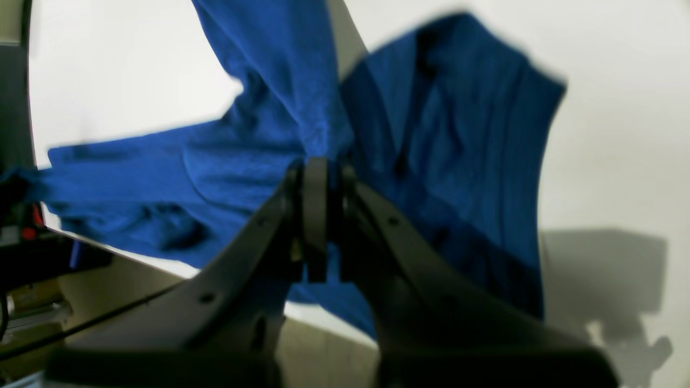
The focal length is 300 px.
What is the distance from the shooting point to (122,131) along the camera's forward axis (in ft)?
1.106

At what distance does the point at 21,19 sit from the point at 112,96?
0.294 m

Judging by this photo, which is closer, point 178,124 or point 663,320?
point 663,320

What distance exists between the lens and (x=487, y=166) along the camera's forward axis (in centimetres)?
14.6

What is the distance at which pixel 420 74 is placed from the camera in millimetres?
153

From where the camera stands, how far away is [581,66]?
5.22 inches

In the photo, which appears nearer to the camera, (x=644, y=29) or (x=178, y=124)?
(x=644, y=29)

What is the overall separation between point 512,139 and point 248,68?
17.7 cm

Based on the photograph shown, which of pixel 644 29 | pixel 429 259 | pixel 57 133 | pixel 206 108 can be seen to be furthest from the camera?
pixel 57 133

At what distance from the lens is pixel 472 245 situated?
0.154 metres

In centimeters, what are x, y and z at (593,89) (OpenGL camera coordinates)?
(11.2, 4.7, -13.2)

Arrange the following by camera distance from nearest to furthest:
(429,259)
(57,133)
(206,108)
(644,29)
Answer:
(429,259)
(644,29)
(206,108)
(57,133)

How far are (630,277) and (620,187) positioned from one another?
0.042 meters

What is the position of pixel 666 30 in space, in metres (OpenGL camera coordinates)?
(0.131, 0.066, -0.116)

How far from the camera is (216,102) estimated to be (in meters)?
0.251

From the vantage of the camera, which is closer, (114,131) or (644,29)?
(644,29)

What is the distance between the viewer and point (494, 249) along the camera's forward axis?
0.151 meters

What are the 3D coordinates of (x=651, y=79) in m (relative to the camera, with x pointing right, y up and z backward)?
(0.129, 0.048, -0.121)

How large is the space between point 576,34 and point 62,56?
56.6 cm

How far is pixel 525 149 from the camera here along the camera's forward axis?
0.140 metres

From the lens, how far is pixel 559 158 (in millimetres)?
141

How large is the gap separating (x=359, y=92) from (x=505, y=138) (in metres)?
0.079
